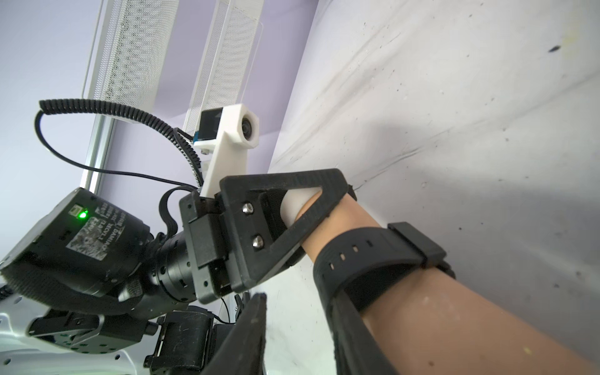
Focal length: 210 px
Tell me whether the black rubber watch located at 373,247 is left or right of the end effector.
right
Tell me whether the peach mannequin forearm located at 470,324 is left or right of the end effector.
right
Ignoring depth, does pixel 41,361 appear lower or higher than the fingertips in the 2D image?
lower
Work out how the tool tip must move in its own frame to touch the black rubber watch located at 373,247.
right by 34 mm, up by 22 mm, forward by 10 mm
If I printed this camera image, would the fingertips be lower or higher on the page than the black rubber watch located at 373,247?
lower
